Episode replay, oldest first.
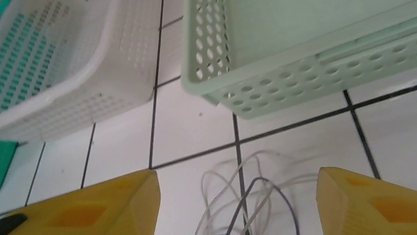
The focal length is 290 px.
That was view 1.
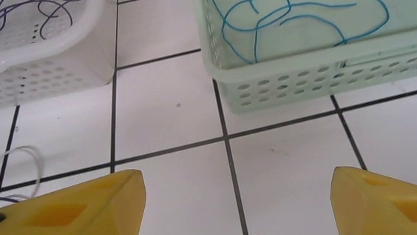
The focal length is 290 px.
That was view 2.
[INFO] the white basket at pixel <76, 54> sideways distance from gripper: Left: 12.1cm
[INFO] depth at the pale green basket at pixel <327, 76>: 22.3cm
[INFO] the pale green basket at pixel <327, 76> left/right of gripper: Right
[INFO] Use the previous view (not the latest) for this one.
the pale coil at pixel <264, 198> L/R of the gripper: Right
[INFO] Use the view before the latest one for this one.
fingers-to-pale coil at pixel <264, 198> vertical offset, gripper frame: Down: 11.2cm
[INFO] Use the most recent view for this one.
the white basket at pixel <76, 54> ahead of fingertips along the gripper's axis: 13.8cm
